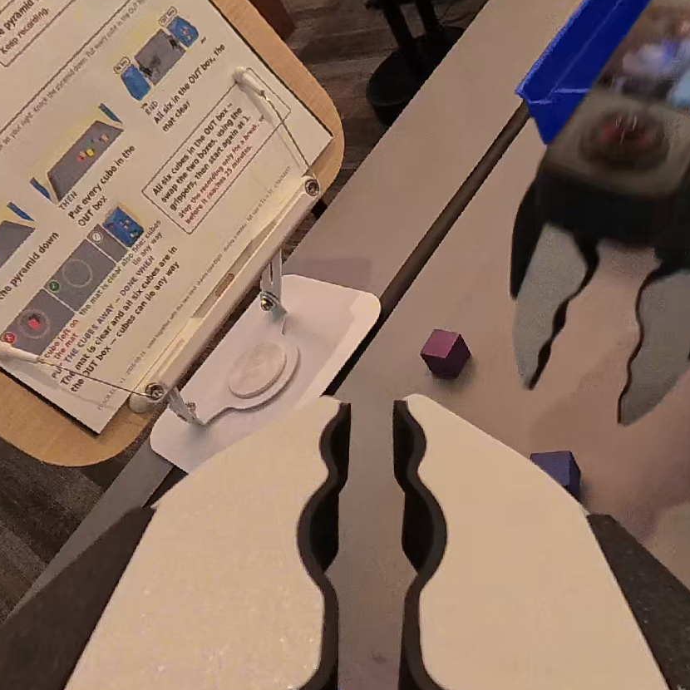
The spot at pixel <418, 659> — depth? No need to be exact. 0.07 m
How much deeper does the spot at pixel <478, 153> sit in the image than the spot at pixel <361, 435>? No need to be exact. 0.17 m
The purple cube at pixel <445, 352> — depth? No need to be exact. 0.50 m
The white stand at pixel <272, 363>: less than 1 m from camera? Return a boolean. true
How far away does the spot at pixel <659, 369> sit from the point where this was shot? No need to be exact. 0.31 m
The spot at pixel <61, 35> and the spot at pixel <243, 418>: which one is nearer to the camera? the spot at pixel <61, 35>
